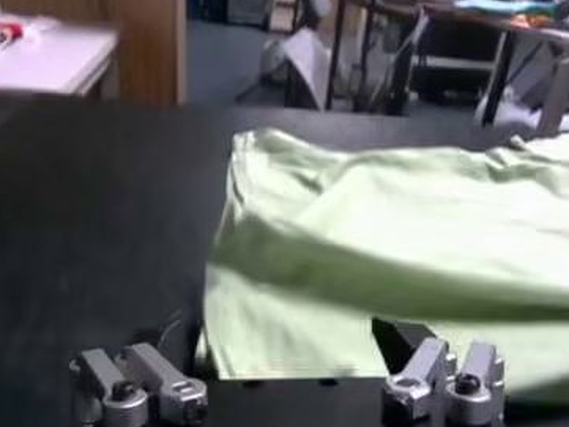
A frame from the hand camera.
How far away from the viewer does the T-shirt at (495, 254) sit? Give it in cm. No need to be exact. 36
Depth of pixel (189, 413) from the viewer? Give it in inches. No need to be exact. 6
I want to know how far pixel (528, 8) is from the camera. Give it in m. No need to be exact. 1.81
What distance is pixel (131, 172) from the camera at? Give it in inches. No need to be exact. 17
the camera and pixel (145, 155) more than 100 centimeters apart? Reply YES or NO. NO.
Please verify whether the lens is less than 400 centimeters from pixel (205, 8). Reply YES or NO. NO.
